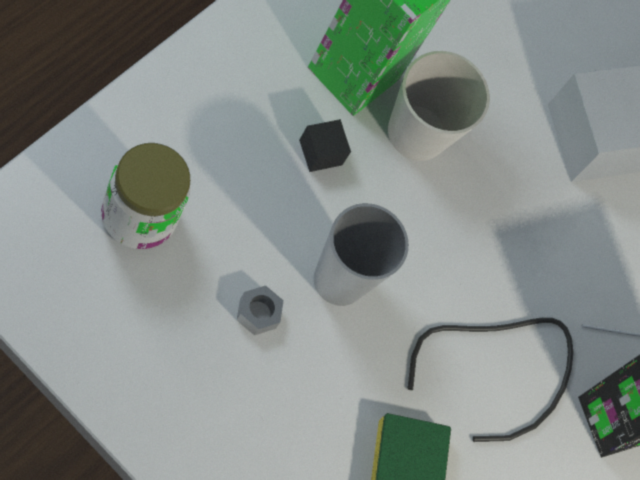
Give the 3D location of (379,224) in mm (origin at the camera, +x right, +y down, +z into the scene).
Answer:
(55, -14, 1580)

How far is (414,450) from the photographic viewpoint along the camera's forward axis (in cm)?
157.8

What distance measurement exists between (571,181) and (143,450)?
52.5 cm

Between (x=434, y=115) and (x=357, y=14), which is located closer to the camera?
(x=357, y=14)

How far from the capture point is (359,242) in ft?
5.314

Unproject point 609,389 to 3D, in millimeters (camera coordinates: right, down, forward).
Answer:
(271, 140, 1597)

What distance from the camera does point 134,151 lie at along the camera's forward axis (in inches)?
60.43

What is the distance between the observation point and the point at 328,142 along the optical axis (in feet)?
5.429

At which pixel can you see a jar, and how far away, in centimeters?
[146,195], 152.3 centimeters

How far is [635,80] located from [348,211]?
1.180ft

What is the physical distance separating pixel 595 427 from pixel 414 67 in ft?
1.273

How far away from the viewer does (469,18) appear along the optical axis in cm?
178.3

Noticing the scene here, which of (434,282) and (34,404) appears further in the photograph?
(34,404)

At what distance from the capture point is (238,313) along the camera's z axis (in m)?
1.603

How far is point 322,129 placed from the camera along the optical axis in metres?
1.658

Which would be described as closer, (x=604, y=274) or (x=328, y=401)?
(x=328, y=401)

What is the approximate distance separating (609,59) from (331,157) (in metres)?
0.350

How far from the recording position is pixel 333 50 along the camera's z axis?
1.656 m
